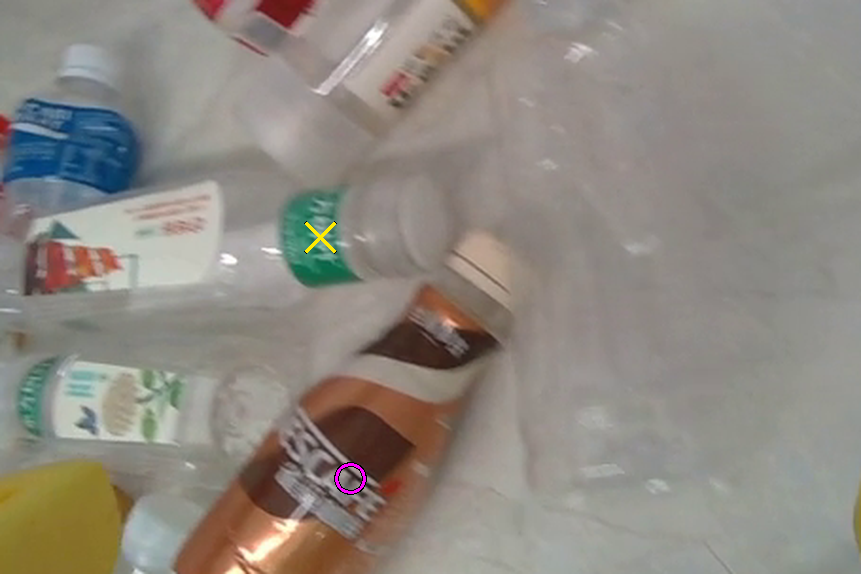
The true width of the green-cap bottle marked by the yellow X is 0.06m.
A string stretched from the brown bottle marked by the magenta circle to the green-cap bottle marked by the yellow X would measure 0.09m.
